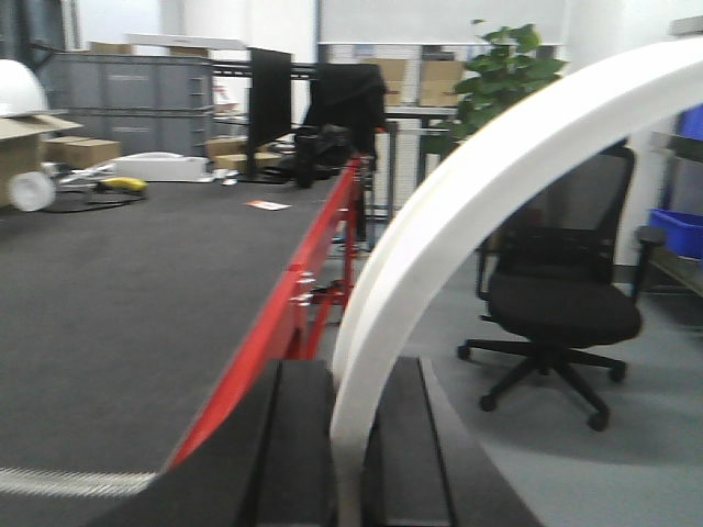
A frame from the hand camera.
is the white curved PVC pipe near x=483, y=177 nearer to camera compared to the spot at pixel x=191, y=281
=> Yes.
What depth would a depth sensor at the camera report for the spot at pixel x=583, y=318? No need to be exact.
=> It's about 6 ft away.
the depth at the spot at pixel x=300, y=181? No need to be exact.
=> Somewhere near 6 ft.
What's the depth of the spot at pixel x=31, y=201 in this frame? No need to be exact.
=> I'd estimate 5 ft.
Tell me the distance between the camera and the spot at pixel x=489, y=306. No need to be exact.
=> 6 ft, roughly.
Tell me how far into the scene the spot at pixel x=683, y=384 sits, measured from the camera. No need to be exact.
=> Approximately 7 ft.
